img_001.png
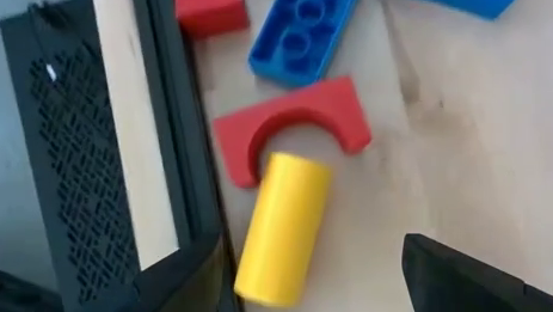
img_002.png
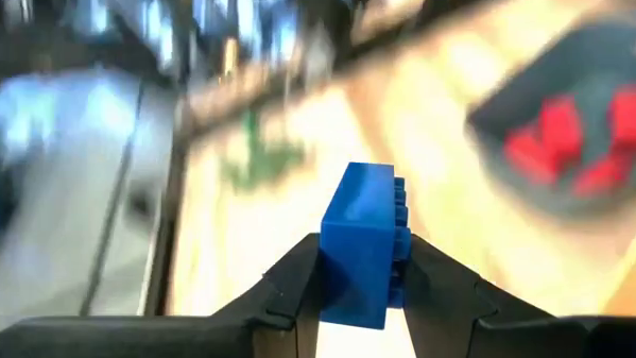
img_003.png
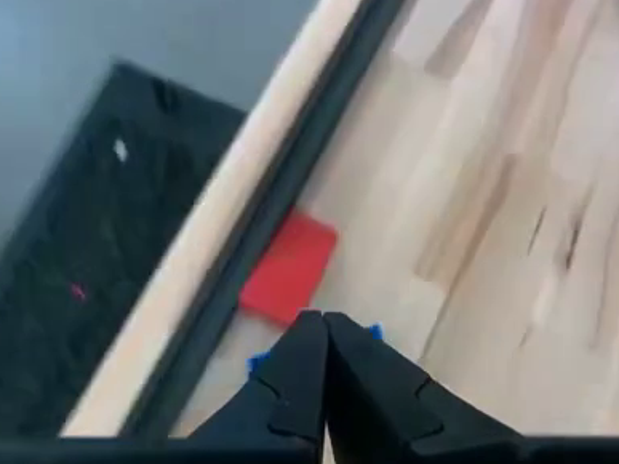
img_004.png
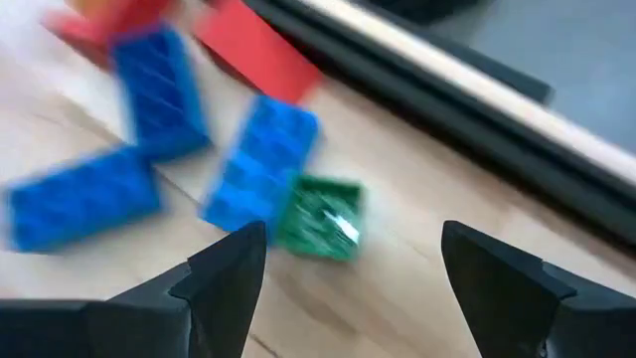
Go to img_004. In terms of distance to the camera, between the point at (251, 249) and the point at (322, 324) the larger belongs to the point at (322, 324).
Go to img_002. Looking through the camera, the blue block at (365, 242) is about 90 mm away.
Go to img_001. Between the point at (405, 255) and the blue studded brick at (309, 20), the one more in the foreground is the point at (405, 255).
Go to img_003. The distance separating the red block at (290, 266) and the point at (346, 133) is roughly 89 mm.
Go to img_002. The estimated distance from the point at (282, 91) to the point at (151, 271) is 403 mm.
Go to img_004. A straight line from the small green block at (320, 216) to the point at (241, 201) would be 35 mm long.
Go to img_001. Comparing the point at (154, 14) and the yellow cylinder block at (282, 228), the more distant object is the point at (154, 14).
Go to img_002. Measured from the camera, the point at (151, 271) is 527 mm away.
